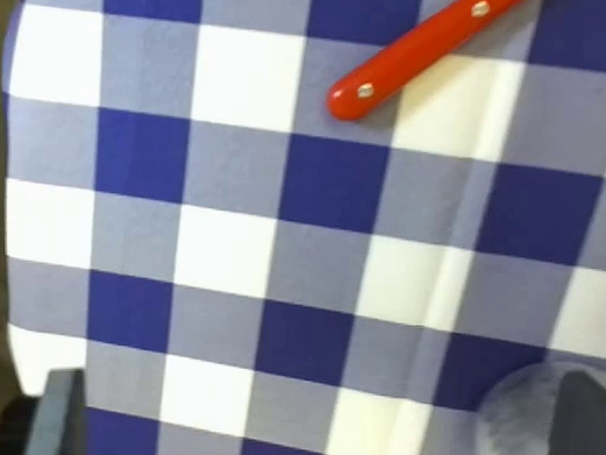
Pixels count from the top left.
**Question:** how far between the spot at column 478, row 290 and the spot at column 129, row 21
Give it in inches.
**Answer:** 7.9 inches

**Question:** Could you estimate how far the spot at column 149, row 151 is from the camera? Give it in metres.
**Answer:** 0.398 metres

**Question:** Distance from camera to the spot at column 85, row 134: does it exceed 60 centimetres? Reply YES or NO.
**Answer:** NO

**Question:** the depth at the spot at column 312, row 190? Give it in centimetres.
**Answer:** 40.0 centimetres

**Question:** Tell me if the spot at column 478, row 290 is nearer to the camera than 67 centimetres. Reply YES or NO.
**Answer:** YES

